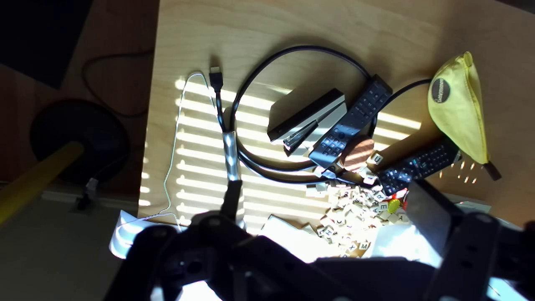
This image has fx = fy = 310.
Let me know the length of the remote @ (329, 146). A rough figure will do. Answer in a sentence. The real-world length of the remote @ (329, 146) comes to approximately 18 centimeters.
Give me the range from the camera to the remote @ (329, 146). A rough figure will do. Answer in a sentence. The remote @ (329, 146) lies at roughly 53 centimeters from the camera.
